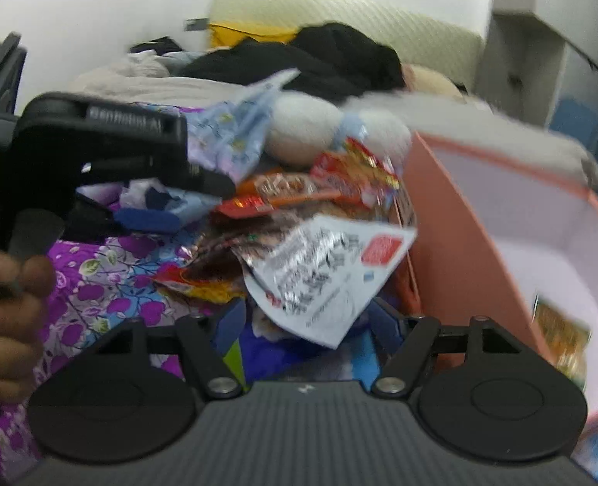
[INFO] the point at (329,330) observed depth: 16.3 centimetres
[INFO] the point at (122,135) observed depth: 9.7 centimetres
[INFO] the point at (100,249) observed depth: 24.0 centimetres
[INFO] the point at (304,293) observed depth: 20.5 centimetres
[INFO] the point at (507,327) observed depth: 9.9 centimetres
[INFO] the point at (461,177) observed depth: 30.0 centimetres
